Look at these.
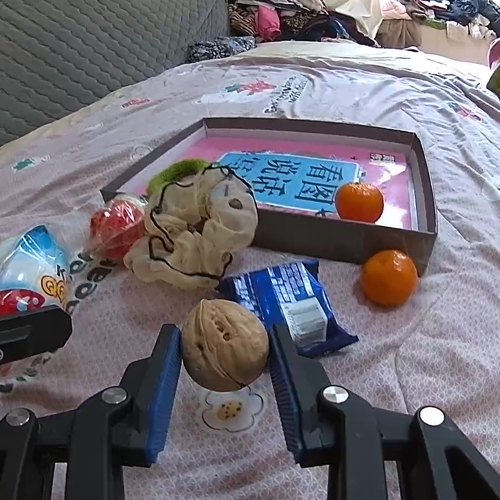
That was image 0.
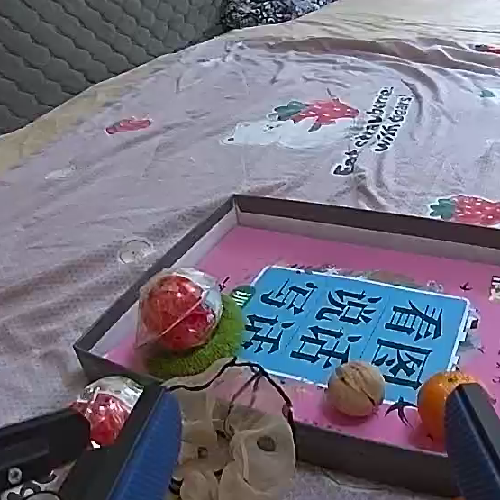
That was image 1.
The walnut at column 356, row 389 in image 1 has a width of 3 cm.
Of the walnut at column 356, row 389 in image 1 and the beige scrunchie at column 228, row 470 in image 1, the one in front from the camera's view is the beige scrunchie.
